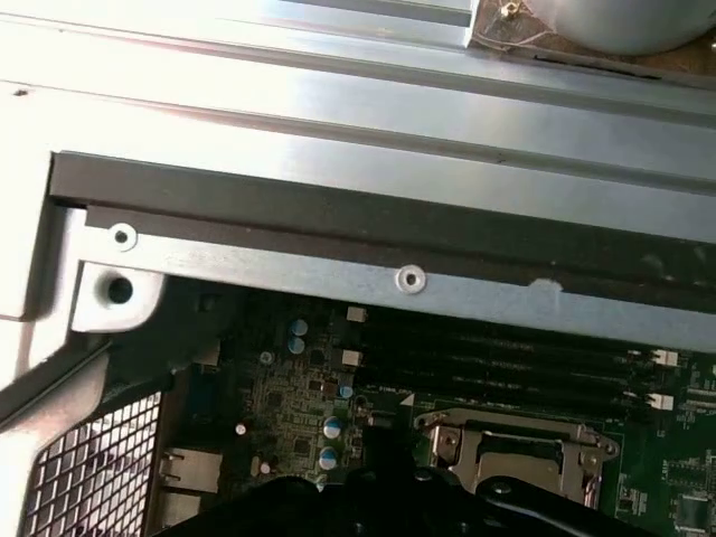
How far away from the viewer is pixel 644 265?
0.244 ft

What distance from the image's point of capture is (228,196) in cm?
7.6

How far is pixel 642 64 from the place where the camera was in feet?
0.81

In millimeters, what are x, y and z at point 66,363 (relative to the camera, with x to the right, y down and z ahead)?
(-56, 17, 85)

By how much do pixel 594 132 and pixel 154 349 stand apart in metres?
0.26

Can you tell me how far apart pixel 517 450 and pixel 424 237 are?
18.0 centimetres

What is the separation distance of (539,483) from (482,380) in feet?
0.18

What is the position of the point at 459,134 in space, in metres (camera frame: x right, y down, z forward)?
(0.060, -0.080, 0.256)

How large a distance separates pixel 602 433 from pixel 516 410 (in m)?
0.04

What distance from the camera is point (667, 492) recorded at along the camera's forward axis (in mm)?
219

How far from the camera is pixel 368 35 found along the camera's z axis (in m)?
0.26

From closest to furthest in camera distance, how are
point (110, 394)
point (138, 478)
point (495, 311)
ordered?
point (495, 311), point (110, 394), point (138, 478)

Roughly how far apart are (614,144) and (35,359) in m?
0.29

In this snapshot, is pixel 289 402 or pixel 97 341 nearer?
pixel 97 341

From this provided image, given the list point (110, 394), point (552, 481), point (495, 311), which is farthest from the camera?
point (552, 481)

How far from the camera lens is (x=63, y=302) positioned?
7.8 cm

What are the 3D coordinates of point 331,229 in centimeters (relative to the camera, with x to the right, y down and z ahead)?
(-0.4, -0.7, 7.5)

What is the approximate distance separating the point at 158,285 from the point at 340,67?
219mm

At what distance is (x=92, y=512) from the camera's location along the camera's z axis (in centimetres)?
14.2

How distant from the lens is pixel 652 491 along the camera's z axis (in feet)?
0.72

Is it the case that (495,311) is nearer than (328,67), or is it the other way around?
(495,311)

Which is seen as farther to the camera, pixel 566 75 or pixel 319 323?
pixel 566 75

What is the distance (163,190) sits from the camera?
0.249 ft
